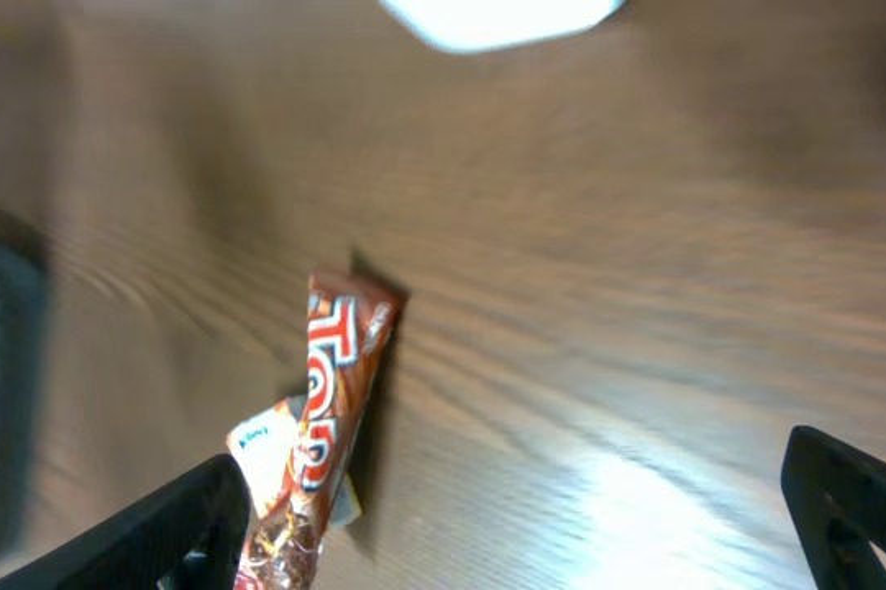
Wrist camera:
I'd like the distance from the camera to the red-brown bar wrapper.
256 mm

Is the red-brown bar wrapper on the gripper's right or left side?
left

